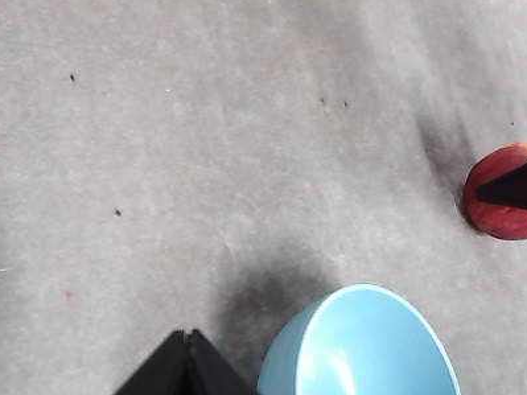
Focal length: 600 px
If the apple @ (510,222) were moved farther out on its current side of the gripper, which way would it go in the image, right or left? -> right
After a horizontal flip of this photo, the apple @ (510,222) would be on which side of the gripper: left or right? -> left
